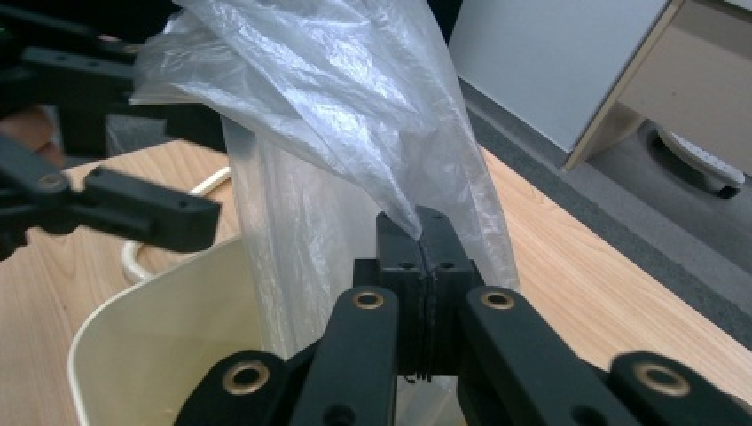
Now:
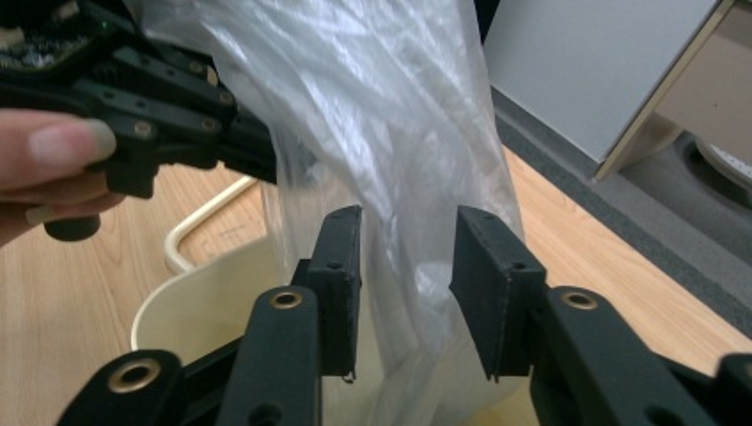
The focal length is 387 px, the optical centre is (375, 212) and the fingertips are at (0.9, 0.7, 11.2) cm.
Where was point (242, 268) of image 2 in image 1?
[204, 274]
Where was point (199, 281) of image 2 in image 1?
[156, 290]
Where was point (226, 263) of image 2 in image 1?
[187, 269]
